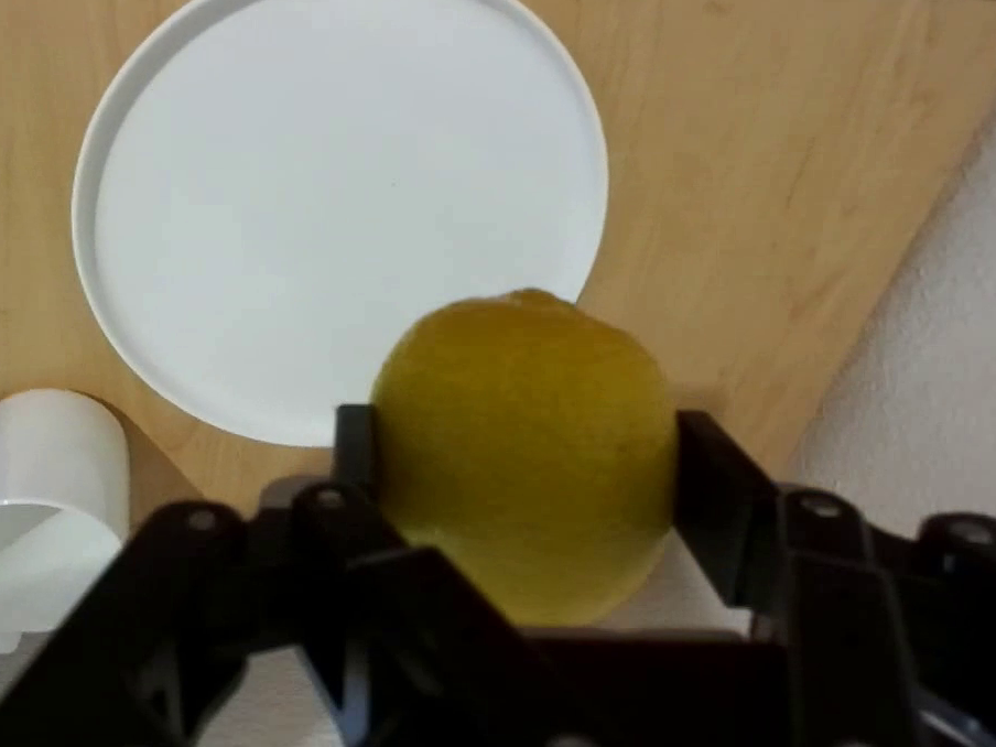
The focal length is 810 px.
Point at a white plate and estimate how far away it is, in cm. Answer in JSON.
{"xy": [338, 179], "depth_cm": 39.2}
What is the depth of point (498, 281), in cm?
43.7
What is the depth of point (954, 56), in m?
0.431
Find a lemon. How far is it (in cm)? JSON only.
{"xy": [526, 444], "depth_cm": 14.4}
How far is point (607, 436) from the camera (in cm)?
14.5
